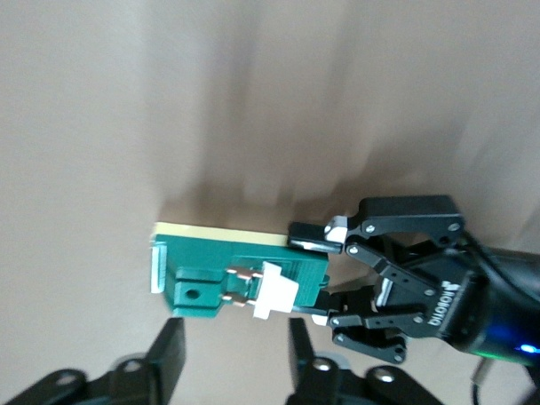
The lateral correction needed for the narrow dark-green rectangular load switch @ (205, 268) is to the left.
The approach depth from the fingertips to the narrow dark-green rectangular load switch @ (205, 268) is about 4 centimeters.
